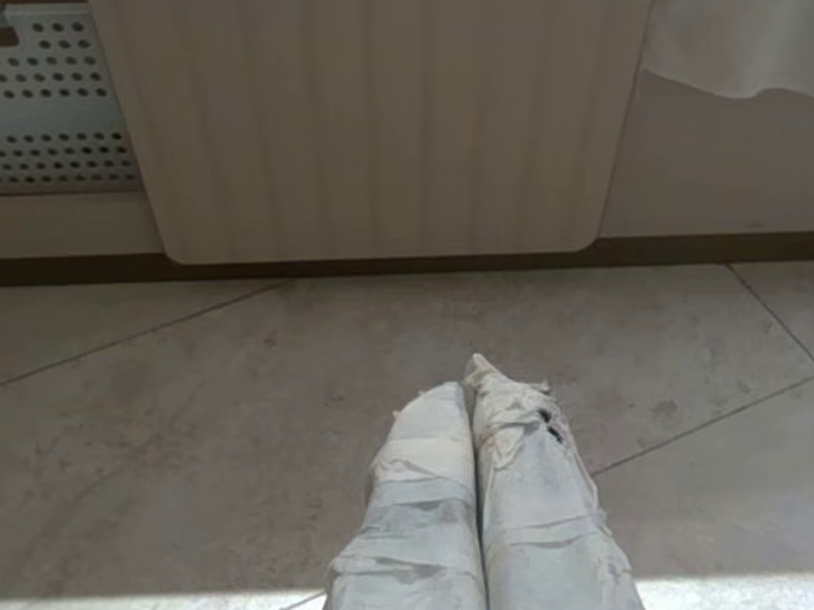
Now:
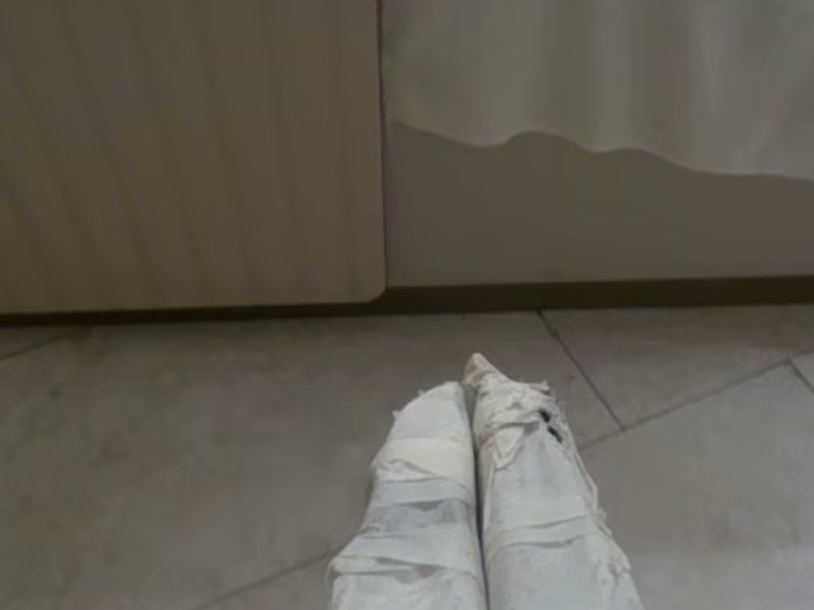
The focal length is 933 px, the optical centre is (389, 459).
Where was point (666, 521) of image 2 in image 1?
out of view
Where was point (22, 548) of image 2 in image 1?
[263, 486]
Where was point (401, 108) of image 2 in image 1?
[657, 56]
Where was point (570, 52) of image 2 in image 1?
out of view
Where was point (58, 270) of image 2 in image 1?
[286, 219]
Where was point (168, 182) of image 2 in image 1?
[418, 129]
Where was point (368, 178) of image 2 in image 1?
[610, 125]
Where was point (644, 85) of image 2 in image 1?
out of view
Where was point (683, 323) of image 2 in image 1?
out of view
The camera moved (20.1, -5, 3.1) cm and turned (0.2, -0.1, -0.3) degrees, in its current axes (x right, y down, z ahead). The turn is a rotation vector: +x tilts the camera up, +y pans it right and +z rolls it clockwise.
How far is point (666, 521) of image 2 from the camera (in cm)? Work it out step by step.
In image 1: out of view, so can't triangulate
Depth by eye ≈ 77.7 cm
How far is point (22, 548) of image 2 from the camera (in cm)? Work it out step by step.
In image 1: (263, 486)
Lens distortion: small
Corrected for the turn = (263, 486) rotated by (-0.2, 0.1, 0.3) degrees = (264, 489)
Parallax in x = 264 - 22 = 242 px
Pixels from centre = 264 - 389 = -125 px
Depth = (focal length · move right - pixels from centre · move ahead) / parallax = (933 · 20.1 - (-125) · 3.1) / 242 = (18753.3 - (-387.5)) / 242 = 19140.8 / 242 = 79.1 cm
